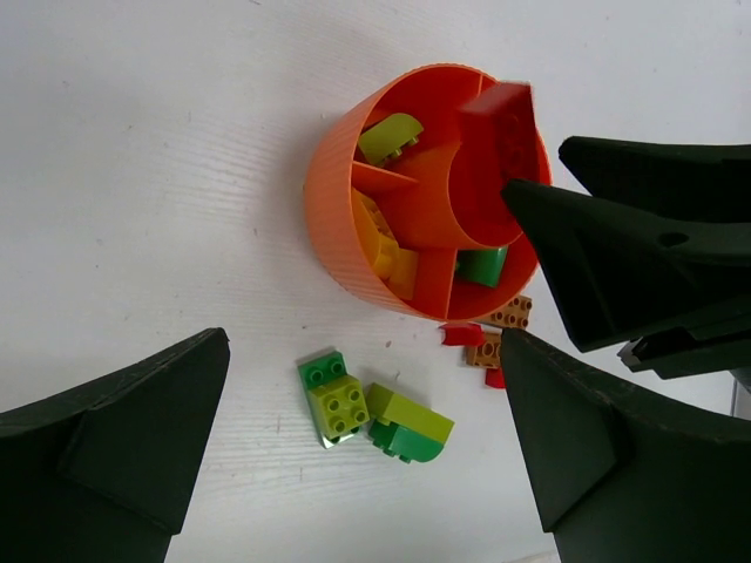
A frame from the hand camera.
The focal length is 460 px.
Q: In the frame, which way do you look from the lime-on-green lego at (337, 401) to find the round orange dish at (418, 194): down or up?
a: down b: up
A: b
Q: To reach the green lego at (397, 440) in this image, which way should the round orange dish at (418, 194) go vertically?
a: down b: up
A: a
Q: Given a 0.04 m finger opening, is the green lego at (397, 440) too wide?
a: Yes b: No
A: b
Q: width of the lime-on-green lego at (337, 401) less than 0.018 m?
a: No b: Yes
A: a
